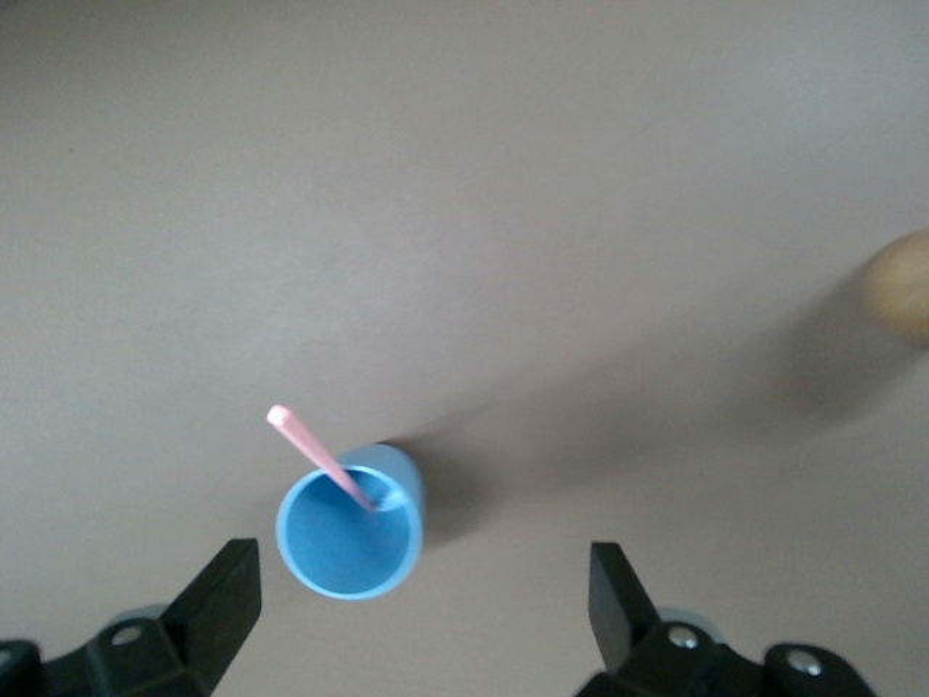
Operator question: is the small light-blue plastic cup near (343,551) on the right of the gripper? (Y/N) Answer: N.
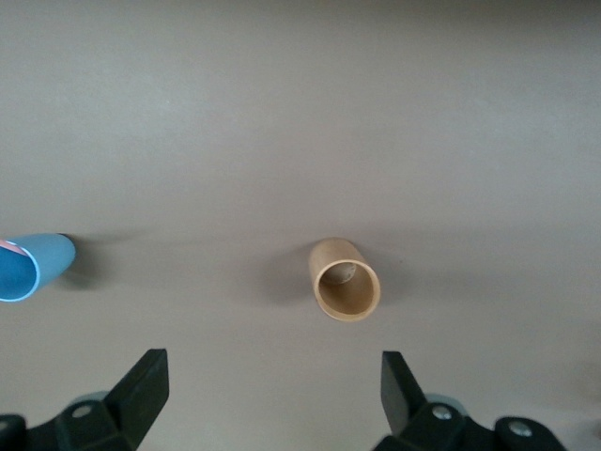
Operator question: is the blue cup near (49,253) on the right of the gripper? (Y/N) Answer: N.
